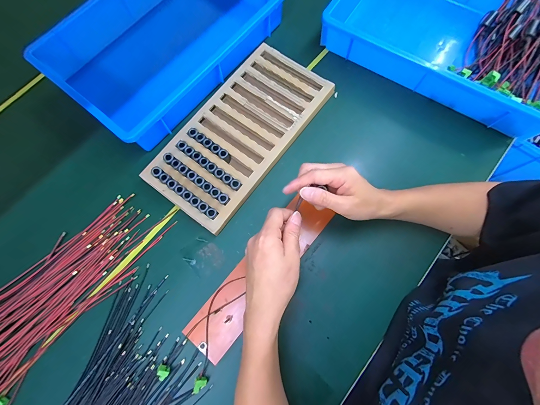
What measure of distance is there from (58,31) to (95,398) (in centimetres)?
62.1

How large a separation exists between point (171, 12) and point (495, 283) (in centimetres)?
75.3

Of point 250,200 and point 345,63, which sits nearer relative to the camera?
point 250,200

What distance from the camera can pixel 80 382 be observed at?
1.261 ft

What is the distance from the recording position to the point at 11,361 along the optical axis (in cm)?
38.5

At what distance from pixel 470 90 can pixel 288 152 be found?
0.311 metres

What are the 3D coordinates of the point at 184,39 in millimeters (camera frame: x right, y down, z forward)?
(-184, -350, 557)

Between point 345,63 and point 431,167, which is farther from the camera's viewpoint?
point 345,63

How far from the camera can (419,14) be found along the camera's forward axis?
569 millimetres

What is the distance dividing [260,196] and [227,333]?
0.730 ft

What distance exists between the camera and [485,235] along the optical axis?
15.04 inches

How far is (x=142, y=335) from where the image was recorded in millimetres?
398

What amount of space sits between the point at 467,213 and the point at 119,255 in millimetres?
546

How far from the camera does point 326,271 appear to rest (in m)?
0.428

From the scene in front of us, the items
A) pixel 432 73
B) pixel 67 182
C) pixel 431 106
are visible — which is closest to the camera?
pixel 432 73

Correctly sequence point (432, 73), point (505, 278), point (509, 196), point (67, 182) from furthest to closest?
1. point (67, 182)
2. point (432, 73)
3. point (509, 196)
4. point (505, 278)

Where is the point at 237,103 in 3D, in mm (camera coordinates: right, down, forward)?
(-62, -187, 489)

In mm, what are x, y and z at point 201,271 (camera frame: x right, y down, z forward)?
(-113, 113, 427)

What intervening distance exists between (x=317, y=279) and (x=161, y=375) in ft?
0.878

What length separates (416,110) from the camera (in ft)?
1.619

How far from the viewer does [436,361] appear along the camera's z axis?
0.879ft

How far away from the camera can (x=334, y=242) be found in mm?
438

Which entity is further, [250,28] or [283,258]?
[250,28]
